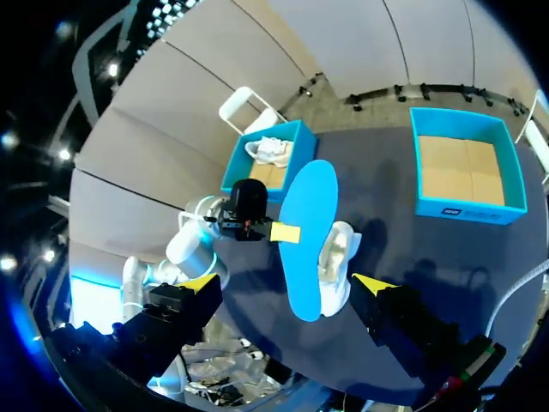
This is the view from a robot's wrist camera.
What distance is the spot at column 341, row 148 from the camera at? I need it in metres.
I'd say 0.66 m.
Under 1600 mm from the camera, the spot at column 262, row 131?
yes
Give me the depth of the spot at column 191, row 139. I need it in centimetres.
Estimated at 165 cm.
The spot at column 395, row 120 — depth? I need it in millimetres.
Roughly 1296 mm.
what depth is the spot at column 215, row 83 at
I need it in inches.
Looks like 58 in.
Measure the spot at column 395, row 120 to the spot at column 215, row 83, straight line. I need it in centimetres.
About 184 cm apart.
